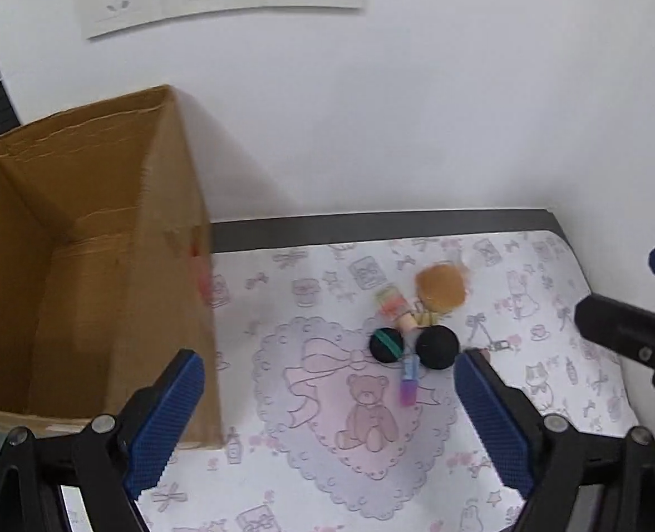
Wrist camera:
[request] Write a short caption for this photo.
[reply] Robot grippers near small colourful items
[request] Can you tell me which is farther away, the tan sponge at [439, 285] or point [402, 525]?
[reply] tan sponge at [439, 285]
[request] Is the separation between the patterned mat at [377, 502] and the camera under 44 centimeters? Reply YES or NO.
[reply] YES.
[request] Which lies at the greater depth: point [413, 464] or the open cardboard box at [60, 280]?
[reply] open cardboard box at [60, 280]
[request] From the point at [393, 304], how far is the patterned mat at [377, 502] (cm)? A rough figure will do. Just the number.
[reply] 22
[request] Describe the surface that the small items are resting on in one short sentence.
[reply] They rest on a white cloth printed with a teddy bear, bows and other small drawings.
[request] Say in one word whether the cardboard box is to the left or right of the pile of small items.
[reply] Left
